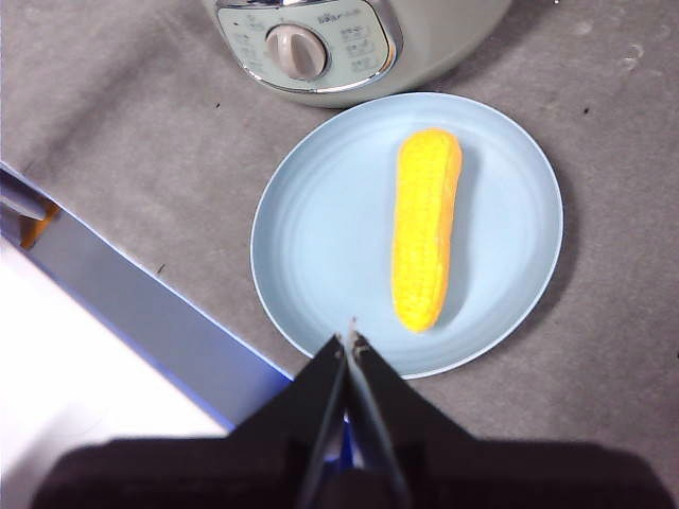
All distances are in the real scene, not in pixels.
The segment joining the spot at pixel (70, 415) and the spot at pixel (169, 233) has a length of 15.5 cm.
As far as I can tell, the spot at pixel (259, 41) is 31.9 cm from the camera.
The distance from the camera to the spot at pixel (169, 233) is 39.0 cm.
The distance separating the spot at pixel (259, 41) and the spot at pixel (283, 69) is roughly 2.3 cm.
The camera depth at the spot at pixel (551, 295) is 28.4 cm.
